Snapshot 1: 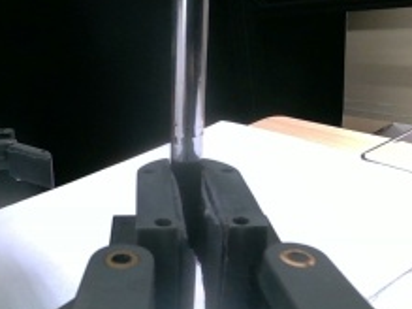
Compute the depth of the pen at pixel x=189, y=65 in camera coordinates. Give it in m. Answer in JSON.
{"estimate_m": 0.095}
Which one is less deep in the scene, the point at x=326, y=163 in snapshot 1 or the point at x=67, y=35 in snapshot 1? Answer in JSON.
{"estimate": "point at x=326, y=163 in snapshot 1"}
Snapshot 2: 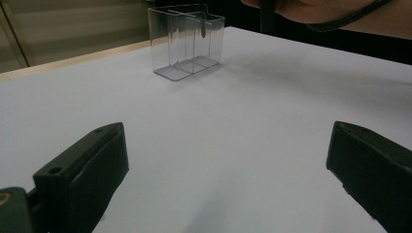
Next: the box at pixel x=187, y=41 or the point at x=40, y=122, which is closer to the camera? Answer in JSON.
{"estimate": "point at x=40, y=122"}
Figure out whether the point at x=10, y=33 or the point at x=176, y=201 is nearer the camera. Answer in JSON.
{"estimate": "point at x=176, y=201"}
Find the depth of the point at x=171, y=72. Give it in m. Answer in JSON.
{"estimate_m": 0.336}
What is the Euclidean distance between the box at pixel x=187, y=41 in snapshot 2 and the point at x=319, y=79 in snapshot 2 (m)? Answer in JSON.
{"estimate_m": 0.251}
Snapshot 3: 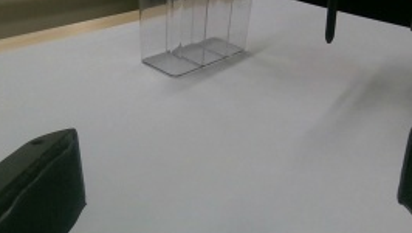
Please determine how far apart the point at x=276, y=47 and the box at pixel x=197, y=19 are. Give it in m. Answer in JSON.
{"estimate_m": 0.151}
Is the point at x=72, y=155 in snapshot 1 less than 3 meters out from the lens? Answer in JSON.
{"estimate": true}
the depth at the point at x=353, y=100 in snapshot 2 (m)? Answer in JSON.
{"estimate_m": 0.333}
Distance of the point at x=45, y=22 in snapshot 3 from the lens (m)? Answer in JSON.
{"estimate_m": 1.519}
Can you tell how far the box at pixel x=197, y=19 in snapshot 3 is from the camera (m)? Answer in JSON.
{"estimate_m": 0.339}
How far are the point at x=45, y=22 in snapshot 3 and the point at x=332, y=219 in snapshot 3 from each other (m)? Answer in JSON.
{"estimate_m": 1.612}
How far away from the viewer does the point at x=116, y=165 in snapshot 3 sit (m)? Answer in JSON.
{"estimate_m": 0.235}
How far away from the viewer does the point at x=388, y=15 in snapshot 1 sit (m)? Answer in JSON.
{"estimate_m": 1.472}
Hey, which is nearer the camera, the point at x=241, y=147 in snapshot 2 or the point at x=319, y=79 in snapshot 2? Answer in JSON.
{"estimate": "point at x=241, y=147 in snapshot 2"}
